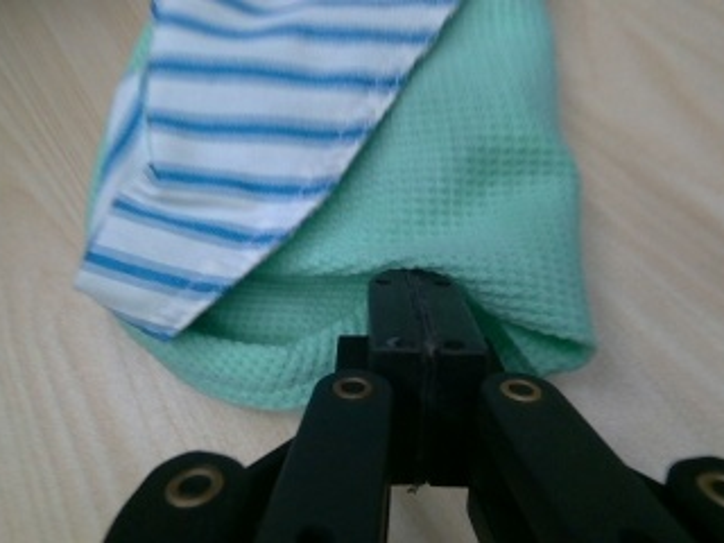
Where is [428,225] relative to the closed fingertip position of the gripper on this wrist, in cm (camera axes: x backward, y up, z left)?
(1.3, 1.6, -0.5)

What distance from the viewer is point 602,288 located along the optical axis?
0.402ft

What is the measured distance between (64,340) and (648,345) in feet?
0.495

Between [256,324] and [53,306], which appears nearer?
[256,324]

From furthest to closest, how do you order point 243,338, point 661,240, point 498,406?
1. point 661,240
2. point 243,338
3. point 498,406

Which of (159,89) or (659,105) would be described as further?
(659,105)

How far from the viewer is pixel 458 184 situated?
10.3 cm

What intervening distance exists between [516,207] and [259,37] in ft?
0.285

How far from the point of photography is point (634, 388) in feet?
0.370

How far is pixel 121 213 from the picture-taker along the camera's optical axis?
105mm

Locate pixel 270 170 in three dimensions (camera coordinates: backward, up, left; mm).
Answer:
(-110, 23, 21)

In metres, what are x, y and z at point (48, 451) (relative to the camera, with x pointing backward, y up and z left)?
(-0.123, -0.045, 0.079)

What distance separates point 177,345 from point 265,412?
23 mm

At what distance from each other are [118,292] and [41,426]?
2.20 inches

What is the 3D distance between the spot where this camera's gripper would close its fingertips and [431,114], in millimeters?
44

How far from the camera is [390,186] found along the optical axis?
0.106 metres

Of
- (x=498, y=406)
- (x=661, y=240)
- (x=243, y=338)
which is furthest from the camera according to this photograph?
(x=661, y=240)

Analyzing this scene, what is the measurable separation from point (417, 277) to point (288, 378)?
3.2 centimetres

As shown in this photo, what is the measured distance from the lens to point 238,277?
97 millimetres

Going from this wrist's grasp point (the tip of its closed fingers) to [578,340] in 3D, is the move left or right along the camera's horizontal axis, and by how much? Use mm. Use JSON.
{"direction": "right", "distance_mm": 31}

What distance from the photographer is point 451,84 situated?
0.118 meters

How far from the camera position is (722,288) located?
119mm

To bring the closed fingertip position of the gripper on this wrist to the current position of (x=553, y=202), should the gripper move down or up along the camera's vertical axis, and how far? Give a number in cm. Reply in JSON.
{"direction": "up", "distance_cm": 2.0}

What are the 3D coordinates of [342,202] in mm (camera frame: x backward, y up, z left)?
(-107, 15, 4)

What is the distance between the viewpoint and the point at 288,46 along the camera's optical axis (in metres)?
0.133

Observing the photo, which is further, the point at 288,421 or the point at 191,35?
the point at 191,35

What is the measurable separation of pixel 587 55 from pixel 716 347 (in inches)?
3.67
